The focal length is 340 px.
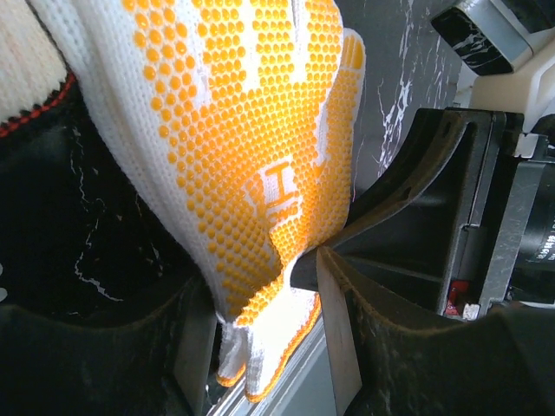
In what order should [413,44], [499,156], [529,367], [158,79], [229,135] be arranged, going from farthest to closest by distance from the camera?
[413,44] > [499,156] > [229,135] > [158,79] > [529,367]

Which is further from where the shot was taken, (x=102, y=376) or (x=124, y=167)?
(x=124, y=167)

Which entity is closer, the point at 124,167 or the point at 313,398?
the point at 124,167

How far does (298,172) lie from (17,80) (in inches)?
4.44

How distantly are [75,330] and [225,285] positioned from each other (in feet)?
0.265

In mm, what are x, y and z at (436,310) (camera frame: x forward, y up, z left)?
(160, -47, -79)

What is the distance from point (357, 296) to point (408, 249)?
8.9 centimetres

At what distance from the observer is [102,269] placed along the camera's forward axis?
0.107 m

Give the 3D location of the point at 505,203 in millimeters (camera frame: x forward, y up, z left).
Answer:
(139, 3, -97)

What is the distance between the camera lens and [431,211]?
15.5 cm

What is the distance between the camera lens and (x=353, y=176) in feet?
0.851

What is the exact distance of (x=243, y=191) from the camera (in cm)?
12.6

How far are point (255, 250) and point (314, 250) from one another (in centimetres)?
5.9

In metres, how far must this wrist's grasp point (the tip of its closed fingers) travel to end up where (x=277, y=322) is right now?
0.039

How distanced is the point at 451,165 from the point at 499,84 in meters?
0.045

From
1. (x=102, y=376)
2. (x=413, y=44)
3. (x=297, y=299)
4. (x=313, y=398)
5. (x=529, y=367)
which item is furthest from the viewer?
(x=313, y=398)

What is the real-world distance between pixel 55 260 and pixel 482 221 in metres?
0.168

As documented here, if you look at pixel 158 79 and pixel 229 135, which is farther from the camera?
pixel 229 135

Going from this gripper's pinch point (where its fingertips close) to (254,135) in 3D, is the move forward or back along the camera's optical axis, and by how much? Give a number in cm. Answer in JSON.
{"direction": "back", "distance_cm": 2.2}

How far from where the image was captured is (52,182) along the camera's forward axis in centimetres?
8.8

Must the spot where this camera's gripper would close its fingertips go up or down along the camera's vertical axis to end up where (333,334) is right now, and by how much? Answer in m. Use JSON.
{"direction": "down", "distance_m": 0.021}

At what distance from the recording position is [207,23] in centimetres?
9.2

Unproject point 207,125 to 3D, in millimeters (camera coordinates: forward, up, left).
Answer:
(103, 26, 19)

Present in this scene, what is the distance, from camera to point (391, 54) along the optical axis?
0.826 feet

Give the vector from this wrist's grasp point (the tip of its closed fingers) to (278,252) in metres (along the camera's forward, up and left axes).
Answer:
(0.002, 0.000, -0.004)

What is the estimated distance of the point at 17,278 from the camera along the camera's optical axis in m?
0.088

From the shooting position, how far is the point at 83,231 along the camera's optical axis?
0.324ft
